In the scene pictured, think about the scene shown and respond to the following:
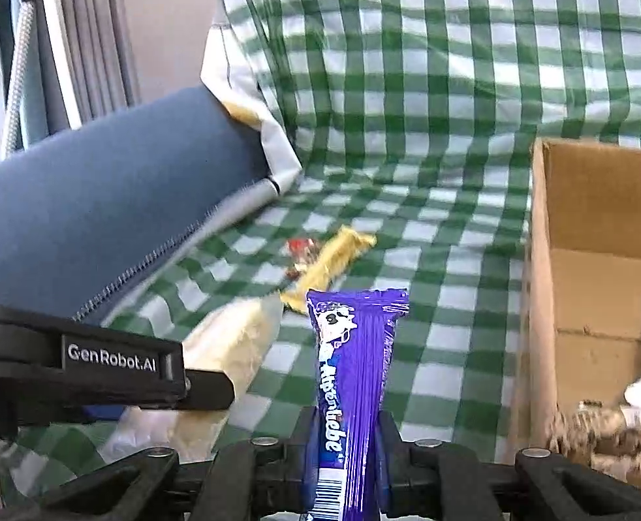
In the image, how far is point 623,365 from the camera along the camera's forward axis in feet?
0.910

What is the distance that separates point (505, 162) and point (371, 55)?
233 millimetres

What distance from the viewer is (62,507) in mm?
65

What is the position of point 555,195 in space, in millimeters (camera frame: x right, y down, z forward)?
(210, -62, 401)

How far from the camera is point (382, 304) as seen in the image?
16.0 centimetres

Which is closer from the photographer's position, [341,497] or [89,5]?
[341,497]

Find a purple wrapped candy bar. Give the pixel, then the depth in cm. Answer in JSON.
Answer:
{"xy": [355, 363], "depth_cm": 14.0}

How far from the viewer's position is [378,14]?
0.605 metres

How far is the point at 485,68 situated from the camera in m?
0.590

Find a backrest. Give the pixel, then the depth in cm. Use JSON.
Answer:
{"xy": [547, 31], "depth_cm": 56.5}

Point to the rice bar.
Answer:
[228,351]

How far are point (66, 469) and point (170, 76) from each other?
0.981 m

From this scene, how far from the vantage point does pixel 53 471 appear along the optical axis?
0.254 metres

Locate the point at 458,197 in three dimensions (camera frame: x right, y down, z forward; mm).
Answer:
(176, -83, 609)

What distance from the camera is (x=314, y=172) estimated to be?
722 mm

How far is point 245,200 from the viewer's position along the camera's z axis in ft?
1.875

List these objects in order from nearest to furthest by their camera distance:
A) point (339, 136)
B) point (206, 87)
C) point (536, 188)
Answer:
1. point (536, 188)
2. point (206, 87)
3. point (339, 136)

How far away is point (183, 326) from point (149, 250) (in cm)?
10.8

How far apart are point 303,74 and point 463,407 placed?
20.94 inches
